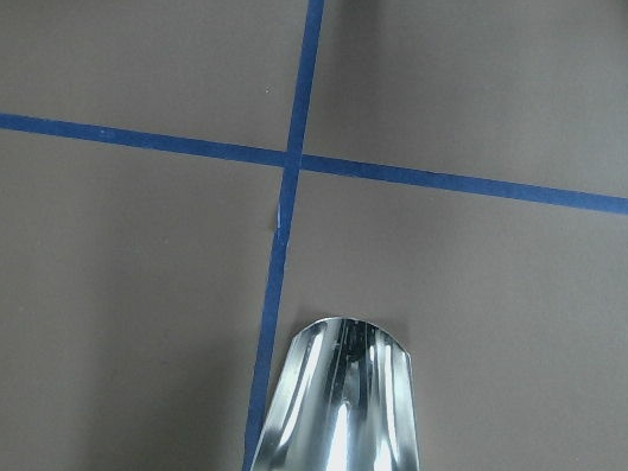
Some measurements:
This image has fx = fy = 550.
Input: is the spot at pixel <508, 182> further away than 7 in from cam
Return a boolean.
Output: true
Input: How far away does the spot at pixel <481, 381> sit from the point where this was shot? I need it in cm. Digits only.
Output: 34.7
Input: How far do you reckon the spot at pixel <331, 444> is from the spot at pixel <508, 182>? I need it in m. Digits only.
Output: 0.195
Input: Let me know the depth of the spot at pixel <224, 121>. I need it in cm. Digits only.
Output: 35.0
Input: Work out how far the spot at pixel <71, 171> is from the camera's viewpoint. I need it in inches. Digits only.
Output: 13.7
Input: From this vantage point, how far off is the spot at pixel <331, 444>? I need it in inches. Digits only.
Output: 12.7
